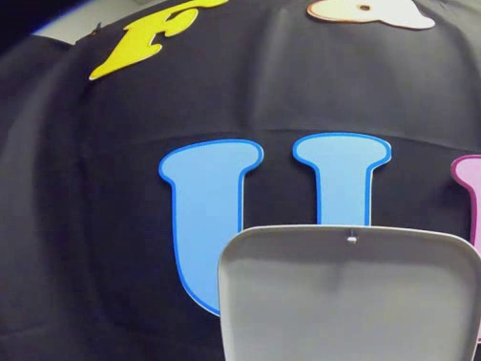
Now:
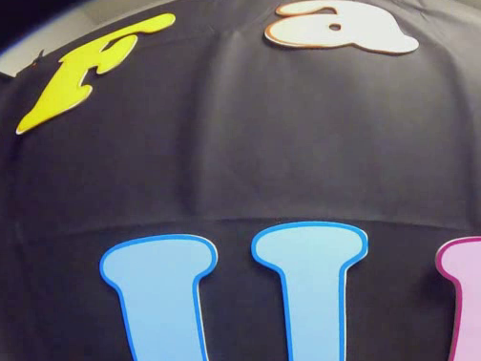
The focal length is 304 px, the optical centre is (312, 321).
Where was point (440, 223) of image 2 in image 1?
[455, 145]
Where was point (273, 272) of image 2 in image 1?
[309, 168]
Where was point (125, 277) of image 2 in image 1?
[180, 173]
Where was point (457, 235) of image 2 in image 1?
[470, 153]
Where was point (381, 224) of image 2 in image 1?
[402, 140]
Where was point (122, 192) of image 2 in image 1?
[187, 112]
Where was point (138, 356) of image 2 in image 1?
[178, 244]
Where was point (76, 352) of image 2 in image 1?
[118, 248]
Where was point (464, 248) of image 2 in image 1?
[476, 163]
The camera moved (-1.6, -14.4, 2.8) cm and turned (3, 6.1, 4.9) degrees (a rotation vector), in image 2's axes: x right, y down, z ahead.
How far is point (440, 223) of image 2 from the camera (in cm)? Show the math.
Same point in image 1: (455, 145)
Lens distortion: too large to triangulate
Estimated depth: about 32.5 cm
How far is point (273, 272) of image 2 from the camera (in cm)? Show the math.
Same point in image 1: (309, 168)
Lens distortion: too large to triangulate
Estimated depth: about 34.2 cm
